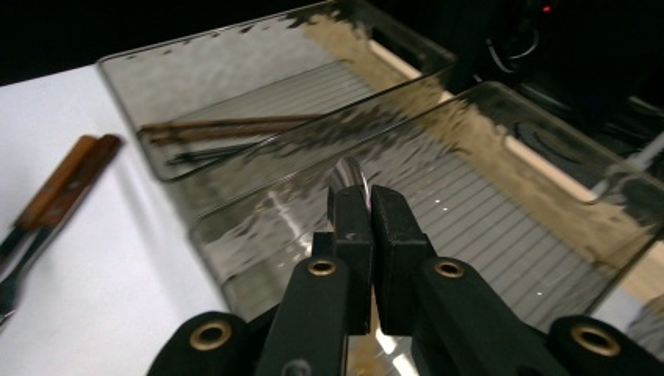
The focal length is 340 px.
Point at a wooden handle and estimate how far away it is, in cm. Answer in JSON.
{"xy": [54, 185], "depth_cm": 27.1}
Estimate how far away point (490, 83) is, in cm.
27.7
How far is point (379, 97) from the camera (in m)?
0.261
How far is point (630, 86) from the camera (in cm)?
105.5
